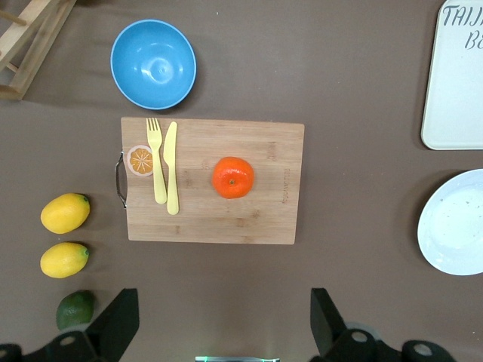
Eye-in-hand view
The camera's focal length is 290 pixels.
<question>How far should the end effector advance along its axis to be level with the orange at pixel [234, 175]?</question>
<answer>The orange at pixel [234, 175]: 13.1 inches.</answer>
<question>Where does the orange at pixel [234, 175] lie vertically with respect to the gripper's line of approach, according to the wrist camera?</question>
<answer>1.9 inches up.</answer>
